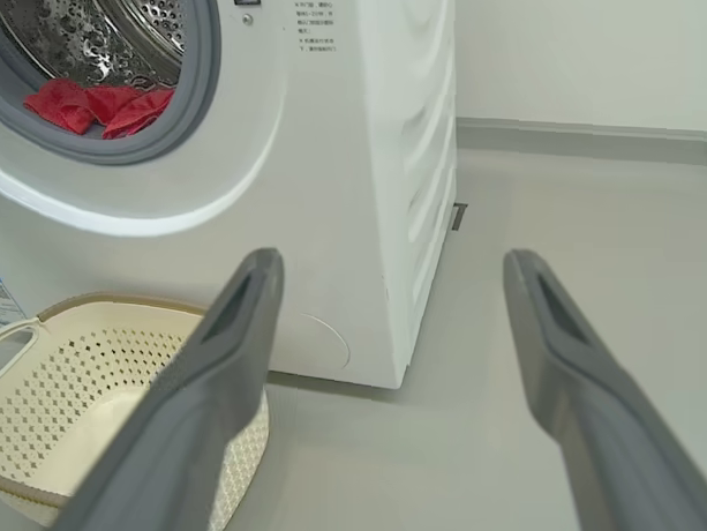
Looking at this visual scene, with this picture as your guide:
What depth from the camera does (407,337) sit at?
2.197ft

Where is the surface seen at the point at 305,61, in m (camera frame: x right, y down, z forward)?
(-0.037, -0.157, 0.436)

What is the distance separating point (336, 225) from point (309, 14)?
18.4 cm

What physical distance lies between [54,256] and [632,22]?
92.3 centimetres

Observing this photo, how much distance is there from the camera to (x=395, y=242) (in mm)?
559

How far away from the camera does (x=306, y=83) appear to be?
446 mm

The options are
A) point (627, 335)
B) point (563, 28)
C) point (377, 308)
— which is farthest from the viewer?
point (563, 28)

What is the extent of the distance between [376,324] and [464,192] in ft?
1.711

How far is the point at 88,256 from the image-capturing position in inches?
25.62

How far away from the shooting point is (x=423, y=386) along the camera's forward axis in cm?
67.9

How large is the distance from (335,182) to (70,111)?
32.1 cm

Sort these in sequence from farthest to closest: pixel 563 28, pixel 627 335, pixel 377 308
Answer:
pixel 563 28, pixel 627 335, pixel 377 308

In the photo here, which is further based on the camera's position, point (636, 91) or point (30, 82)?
point (636, 91)

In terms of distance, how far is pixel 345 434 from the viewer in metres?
0.637

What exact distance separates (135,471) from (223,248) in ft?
1.736

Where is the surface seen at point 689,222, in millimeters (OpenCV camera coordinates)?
(542, -70, 885)

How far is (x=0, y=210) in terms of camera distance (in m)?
0.650

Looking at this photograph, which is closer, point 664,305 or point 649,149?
point 664,305

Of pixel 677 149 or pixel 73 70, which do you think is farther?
pixel 677 149

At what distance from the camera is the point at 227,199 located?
0.543 metres

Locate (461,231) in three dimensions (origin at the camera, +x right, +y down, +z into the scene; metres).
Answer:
(0.181, -0.056, 0.930)

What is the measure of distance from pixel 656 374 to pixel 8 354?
0.730 m

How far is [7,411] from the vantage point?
604 millimetres
